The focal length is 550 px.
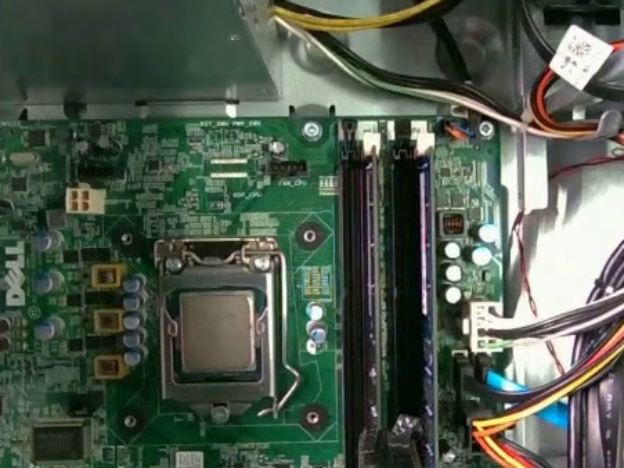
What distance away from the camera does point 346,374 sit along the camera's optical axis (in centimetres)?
22.3

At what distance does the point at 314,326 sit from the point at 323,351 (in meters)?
0.01

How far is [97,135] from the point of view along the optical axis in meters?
0.23

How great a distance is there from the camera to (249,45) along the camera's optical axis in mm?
169

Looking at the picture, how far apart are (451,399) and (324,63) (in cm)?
15.2

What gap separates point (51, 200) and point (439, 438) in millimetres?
187

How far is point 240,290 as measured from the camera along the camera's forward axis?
22.4cm

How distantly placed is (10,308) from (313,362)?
126 mm

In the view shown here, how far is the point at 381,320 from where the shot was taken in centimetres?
22.0

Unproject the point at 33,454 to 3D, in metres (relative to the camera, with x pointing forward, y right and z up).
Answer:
(0.230, -0.113, -0.090)

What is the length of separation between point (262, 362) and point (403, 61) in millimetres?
140

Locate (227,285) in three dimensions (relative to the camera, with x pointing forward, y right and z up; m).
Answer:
(0.224, -0.034, -0.021)

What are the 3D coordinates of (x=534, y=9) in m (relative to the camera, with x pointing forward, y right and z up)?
(0.229, 0.096, 0.097)

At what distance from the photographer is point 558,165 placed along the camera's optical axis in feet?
0.77

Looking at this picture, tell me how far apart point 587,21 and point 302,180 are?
142 mm

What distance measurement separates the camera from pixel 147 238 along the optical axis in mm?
230

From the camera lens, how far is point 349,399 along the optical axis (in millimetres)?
222

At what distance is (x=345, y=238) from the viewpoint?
22.4 centimetres
